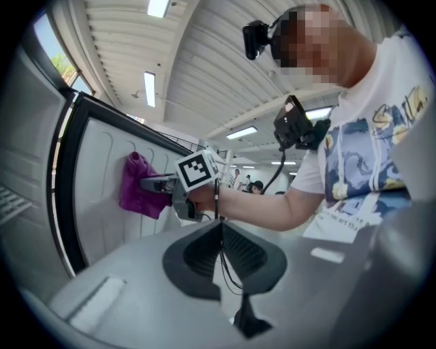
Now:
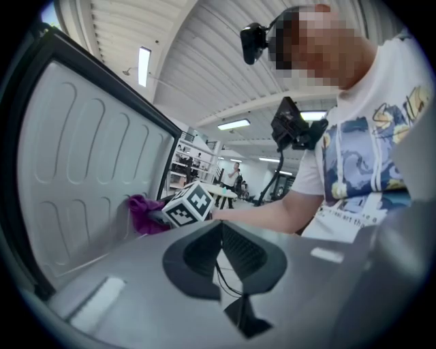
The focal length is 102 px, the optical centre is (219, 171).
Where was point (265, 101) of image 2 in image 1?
[268, 106]
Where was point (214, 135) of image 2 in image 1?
[224, 144]
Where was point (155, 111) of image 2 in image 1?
[171, 143]
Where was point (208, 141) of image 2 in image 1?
[219, 151]
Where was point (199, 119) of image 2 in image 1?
[208, 131]
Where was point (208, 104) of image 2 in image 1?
[215, 116]
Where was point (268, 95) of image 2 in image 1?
[270, 100]
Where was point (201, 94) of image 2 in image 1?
[207, 108]
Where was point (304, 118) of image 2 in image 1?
[309, 117]
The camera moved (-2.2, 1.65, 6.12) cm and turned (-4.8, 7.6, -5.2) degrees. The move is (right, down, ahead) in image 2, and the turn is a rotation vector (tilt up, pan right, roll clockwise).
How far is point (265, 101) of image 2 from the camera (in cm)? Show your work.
Match in image 1: (268, 106)
Lens distortion: too large to triangulate
Depth by eye ≈ 165.8 cm
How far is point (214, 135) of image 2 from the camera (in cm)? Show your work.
Match in image 1: (224, 144)
Lens distortion: small
Corrected for the turn = (224, 144) rotated by (4.8, -7.6, 5.2) degrees = (213, 135)
Disparity in x = 213 - 214 = -1 px, too small to triangulate
Depth by eye ≈ 404.3 cm
